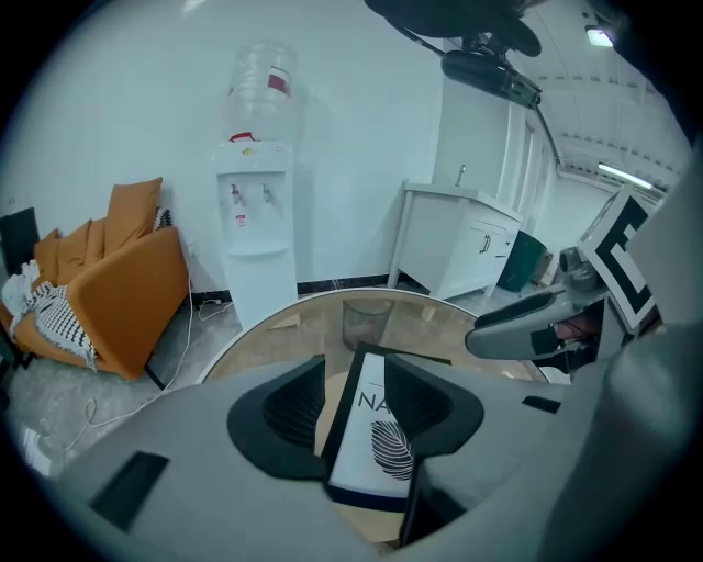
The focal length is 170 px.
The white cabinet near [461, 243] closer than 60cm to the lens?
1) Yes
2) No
2
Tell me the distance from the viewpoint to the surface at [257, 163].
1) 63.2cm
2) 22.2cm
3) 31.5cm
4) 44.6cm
4
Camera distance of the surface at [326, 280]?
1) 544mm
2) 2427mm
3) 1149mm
3
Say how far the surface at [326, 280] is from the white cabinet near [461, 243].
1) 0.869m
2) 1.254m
1
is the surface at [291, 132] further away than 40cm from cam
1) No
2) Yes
2
